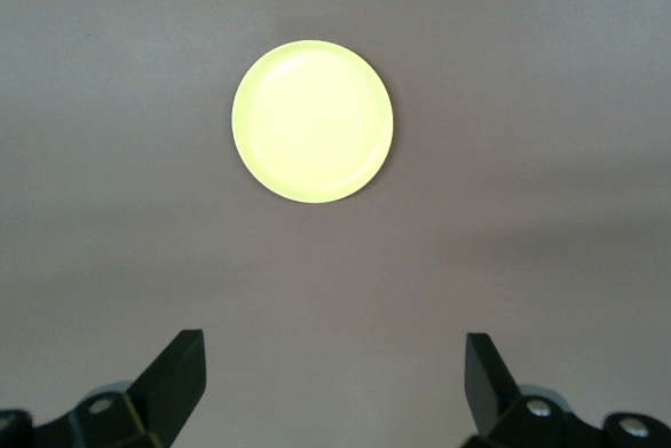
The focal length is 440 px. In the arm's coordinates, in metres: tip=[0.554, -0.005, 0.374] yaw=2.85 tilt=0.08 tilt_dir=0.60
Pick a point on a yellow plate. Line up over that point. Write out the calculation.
Yellow plate: pixel (312, 122)
Going straight down, the gripper lands at: (372, 178)
Gap right in the picture ≈ -0.070 m
Gap up in the picture ≈ 0.067 m
Picture right, in the arm's axes = (cos(yaw), sin(yaw)) = (cos(2.85), sin(2.85)) = (-0.958, 0.287)
Picture up, in the arm's axes = (-sin(yaw), cos(yaw)) = (-0.287, -0.958)
Move = gap right * picture right + gap up * picture up = -0.070 * (-0.958, 0.287) + 0.067 * (-0.287, -0.958) = (0.048, -0.084) m
Target = tip + move = (0.554, -0.005) + (0.048, -0.084) = (0.602, -0.089) m
Length of the move = sqrt(0.048^2 + (-0.084)^2) = 0.097 m
Lined up already (within 0.02 m)? 0.097 >= 0.02, so no
